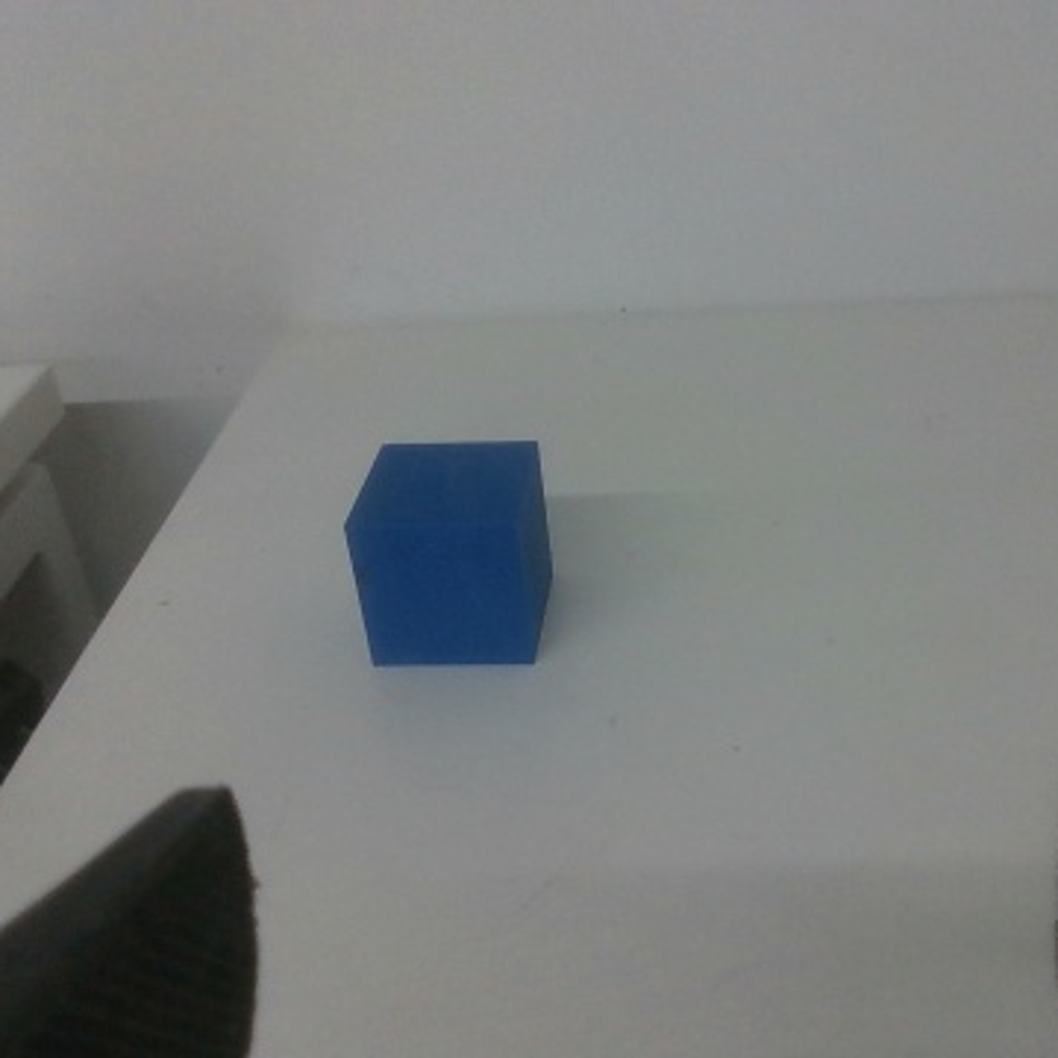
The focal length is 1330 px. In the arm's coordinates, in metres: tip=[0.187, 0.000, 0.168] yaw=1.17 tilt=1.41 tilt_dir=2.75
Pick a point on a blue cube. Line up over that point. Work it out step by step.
Blue cube: at (454, 553)
Spot straight below the gripper: below the image
Gap right in the image: about -0.055 m
Gap up in the image: about 0.228 m
Image right, in the arm's axes = (cos(yaw), sin(yaw)) = (cos(1.17), sin(1.17)) = (0.390, 0.921)
Image up, in the arm's axes = (-sin(yaw), cos(yaw)) = (-0.921, 0.390)
Move = gap right * image right + gap up * image up = -0.055 * (0.390, 0.921) + 0.228 * (-0.921, 0.390) = (-0.231, 0.038) m
Target = tip + move = (0.187, 0.000) + (-0.231, 0.038) = (-0.044, 0.038) m
Length of the move = sqrt((-0.231)^2 + 0.038^2) = 0.234 m
Lined up to begin with (within 0.02 m)? 0.234 >= 0.02, so no
